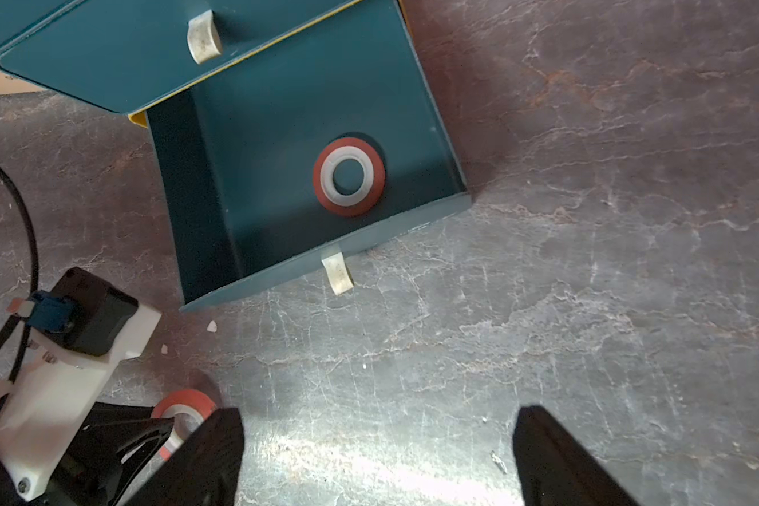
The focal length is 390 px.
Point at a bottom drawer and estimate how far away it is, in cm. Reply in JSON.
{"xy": [244, 131], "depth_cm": 31.0}
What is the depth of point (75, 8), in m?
0.170
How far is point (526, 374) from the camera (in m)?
0.236
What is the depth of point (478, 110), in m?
0.264
